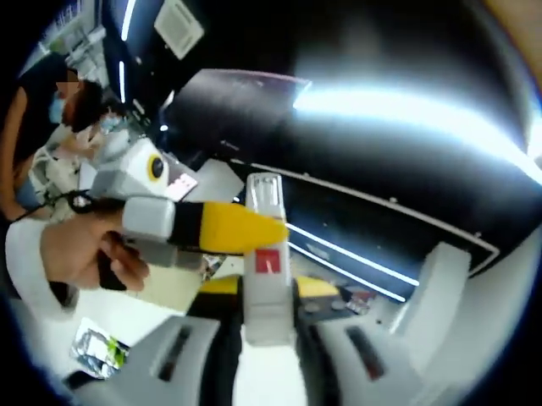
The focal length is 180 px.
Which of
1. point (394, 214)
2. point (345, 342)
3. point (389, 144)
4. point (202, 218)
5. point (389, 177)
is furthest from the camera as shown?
point (394, 214)

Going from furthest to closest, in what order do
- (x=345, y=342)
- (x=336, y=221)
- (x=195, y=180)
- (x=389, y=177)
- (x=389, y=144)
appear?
(x=336, y=221)
(x=389, y=177)
(x=389, y=144)
(x=195, y=180)
(x=345, y=342)

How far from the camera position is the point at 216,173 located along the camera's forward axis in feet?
15.114

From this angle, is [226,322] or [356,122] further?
[356,122]

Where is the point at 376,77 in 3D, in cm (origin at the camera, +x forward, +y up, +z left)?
(109.4, 112.2, -97.0)

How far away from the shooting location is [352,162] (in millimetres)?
2192

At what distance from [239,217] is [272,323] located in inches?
2.53

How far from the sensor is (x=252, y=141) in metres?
0.475

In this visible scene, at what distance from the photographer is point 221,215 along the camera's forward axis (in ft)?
0.303

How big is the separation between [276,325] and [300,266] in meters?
5.773

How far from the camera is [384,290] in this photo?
402.4 cm

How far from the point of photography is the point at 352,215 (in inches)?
119.57

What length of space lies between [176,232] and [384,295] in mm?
6079

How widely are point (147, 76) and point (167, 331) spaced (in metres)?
5.031

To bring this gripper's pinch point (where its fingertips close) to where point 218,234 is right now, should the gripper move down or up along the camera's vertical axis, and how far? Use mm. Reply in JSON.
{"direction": "up", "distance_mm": 37}

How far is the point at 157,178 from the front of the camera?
0.155 meters

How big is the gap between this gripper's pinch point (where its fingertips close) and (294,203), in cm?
411.8

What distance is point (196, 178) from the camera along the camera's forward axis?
537 millimetres

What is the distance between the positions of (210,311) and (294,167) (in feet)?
10.657

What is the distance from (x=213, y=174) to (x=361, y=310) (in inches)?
224.71

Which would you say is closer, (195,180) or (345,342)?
(345,342)

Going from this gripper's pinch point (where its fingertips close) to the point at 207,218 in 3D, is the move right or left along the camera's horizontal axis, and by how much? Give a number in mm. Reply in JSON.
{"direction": "left", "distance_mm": 45}

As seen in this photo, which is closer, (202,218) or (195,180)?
(202,218)

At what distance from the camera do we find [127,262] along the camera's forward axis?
0.356 ft

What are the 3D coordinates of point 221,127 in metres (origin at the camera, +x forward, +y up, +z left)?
(0.519, 0.236, 0.154)

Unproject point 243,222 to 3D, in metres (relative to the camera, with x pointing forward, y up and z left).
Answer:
(0.095, -0.012, 0.014)

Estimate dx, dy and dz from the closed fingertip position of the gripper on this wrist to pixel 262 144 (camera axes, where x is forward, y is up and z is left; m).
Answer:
(0.340, 0.210, 0.031)
